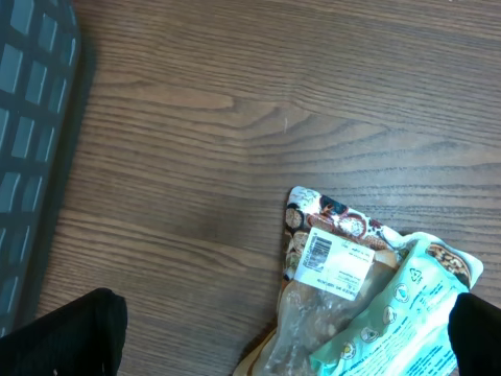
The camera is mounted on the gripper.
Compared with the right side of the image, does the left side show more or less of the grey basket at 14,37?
more

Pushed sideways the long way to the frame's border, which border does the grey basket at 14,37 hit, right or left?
right

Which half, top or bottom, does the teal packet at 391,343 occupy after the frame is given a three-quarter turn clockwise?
top

